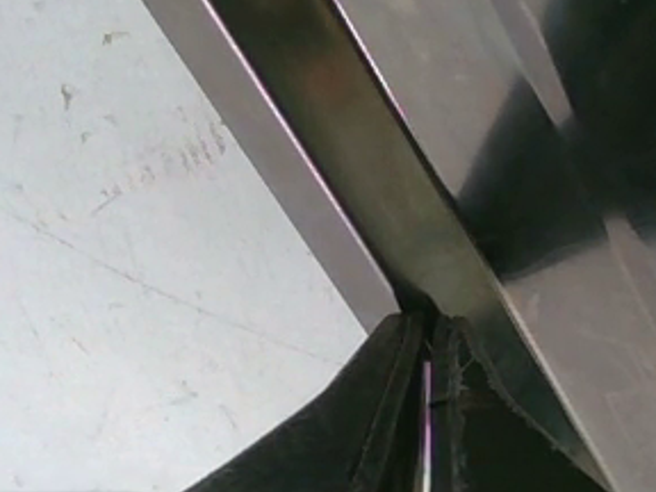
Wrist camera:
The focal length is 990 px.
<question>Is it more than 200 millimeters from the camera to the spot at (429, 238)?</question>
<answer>no</answer>
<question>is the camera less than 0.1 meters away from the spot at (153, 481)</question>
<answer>no</answer>
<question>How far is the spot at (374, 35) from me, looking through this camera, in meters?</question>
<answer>0.131 meters or so.</answer>
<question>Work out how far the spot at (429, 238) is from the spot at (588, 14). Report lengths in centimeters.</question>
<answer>Somewhere around 4.5 centimeters.</answer>
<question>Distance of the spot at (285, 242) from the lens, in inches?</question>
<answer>The spot at (285, 242) sits about 6.6 inches away.</answer>
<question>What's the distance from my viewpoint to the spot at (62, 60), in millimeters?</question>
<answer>Looks like 163 millimeters.</answer>
